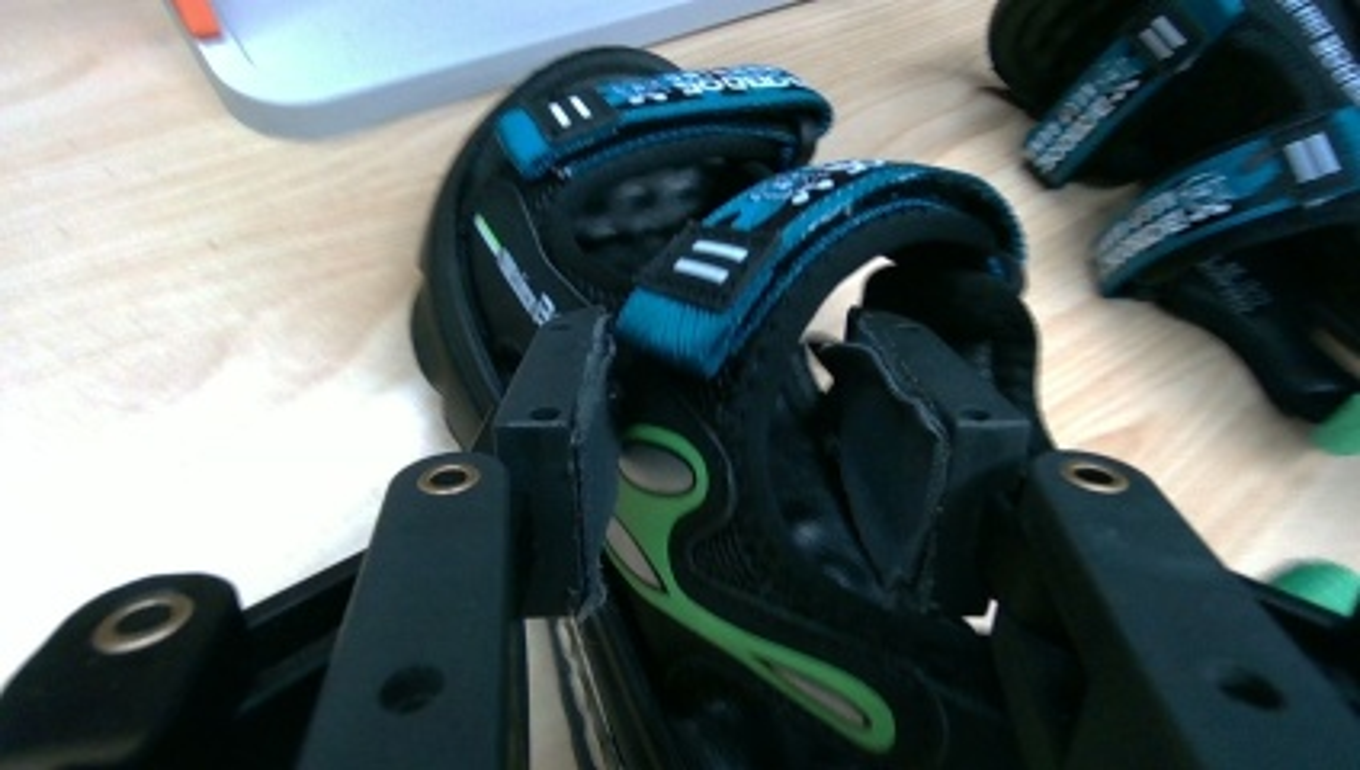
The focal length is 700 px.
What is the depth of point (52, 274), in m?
0.155
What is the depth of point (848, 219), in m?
0.092
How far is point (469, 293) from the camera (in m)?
0.132
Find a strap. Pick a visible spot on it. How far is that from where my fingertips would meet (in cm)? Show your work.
Where the fingertips would meet: at (710, 355), depth ≈ 10.8 cm
Strap: at (572, 123), depth ≈ 12.3 cm
Forward = object depth - fingertip depth = 12.3 - 10.8 = 1.5 cm
Right of the fingertips ≈ -2.4 cm
Down from the fingertips ≈ -4.2 cm
Total distance = √(forward² + right² + down²) = √(1.5² + (-2.4)² + (-4.2)²) = 5.1 cm
